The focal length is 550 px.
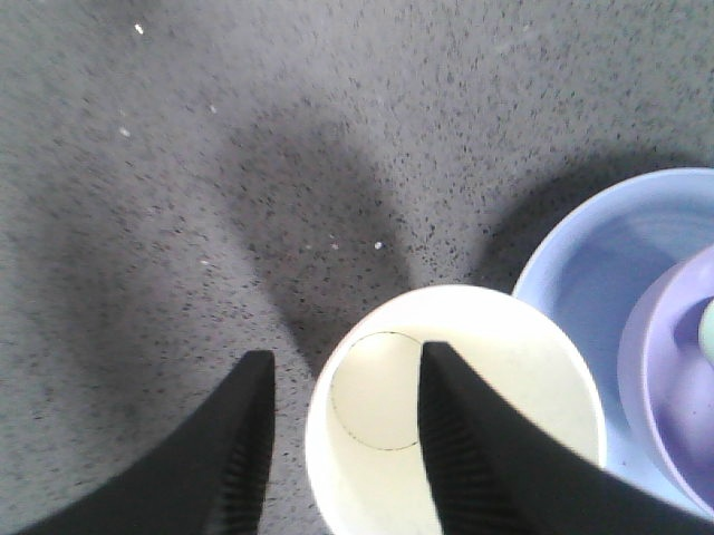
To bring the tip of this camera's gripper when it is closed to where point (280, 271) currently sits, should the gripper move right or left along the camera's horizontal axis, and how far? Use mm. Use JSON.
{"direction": "left", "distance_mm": 33}

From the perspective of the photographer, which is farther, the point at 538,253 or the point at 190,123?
the point at 190,123

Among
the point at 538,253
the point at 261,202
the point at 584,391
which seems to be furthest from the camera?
the point at 261,202

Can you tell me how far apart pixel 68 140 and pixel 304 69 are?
0.429 feet

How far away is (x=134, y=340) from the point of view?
0.280 m

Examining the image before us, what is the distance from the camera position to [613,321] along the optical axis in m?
0.284

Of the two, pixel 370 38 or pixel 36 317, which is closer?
pixel 36 317

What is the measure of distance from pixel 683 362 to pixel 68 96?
0.351 m

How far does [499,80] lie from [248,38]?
14.3 cm

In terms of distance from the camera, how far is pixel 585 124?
0.314 m

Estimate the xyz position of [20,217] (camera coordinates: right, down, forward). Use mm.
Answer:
(-165, -14, 284)

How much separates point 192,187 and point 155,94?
5.6 centimetres

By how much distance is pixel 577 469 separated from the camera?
7.2 centimetres

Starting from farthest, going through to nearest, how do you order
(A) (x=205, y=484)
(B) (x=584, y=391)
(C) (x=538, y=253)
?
(C) (x=538, y=253) → (B) (x=584, y=391) → (A) (x=205, y=484)

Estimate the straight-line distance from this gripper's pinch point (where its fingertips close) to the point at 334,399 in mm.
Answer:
161

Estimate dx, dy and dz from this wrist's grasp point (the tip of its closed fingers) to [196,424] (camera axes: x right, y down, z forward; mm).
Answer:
(-23, -2, -35)

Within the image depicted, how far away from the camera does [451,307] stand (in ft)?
0.623

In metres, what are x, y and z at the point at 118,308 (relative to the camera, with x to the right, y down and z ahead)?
(-0.114, 0.032, 0.282)

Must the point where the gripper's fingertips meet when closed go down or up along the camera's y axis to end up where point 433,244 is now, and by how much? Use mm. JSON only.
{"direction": "up", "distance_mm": 30}

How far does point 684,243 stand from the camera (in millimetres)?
293

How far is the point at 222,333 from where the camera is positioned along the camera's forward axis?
0.283 meters

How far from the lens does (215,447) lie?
0.078 m

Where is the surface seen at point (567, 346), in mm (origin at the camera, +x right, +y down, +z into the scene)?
(70, 32, 173)

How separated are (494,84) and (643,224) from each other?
4.30 inches

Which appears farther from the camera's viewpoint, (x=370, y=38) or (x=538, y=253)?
(x=370, y=38)

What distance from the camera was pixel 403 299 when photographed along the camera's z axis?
16.7cm

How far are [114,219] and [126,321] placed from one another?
0.176ft
